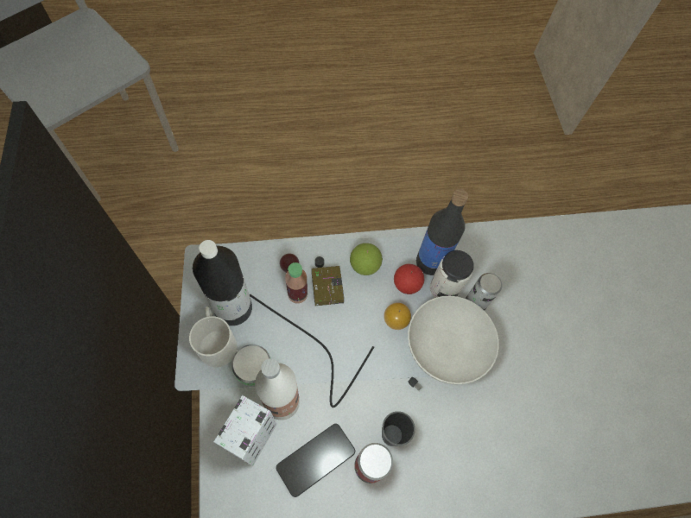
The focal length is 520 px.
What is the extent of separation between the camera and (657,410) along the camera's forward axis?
1.157m

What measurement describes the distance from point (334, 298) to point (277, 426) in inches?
12.16

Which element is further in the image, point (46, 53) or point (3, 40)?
point (3, 40)

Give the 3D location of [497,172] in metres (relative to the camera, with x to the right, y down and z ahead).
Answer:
(0.663, -0.377, 2.263)

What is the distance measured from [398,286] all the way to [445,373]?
0.728 ft

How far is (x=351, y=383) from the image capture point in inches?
45.12

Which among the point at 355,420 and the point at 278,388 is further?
the point at 355,420

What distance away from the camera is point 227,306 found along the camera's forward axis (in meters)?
1.089

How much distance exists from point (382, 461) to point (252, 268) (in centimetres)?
54.6

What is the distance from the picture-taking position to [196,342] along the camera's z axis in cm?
113.7

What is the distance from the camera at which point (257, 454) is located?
105.7 centimetres

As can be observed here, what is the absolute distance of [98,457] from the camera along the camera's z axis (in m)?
0.974

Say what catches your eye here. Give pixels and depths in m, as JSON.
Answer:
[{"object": "cup", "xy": [397, 429], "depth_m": 1.110}, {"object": "jar", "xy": [452, 274], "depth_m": 1.119}, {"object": "bottle", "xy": [296, 283], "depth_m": 1.132}]

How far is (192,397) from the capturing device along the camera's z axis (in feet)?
5.870

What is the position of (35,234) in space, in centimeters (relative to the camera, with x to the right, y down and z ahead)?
(-48.3, -3.8, 81.2)

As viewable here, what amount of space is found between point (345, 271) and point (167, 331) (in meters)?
0.628

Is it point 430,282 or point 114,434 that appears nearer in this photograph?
point 114,434

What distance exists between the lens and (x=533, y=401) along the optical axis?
1.154 metres
